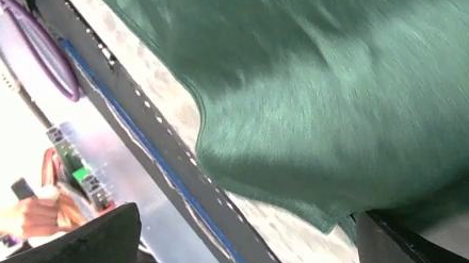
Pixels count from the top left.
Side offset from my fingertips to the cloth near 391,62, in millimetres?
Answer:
38 mm to the right
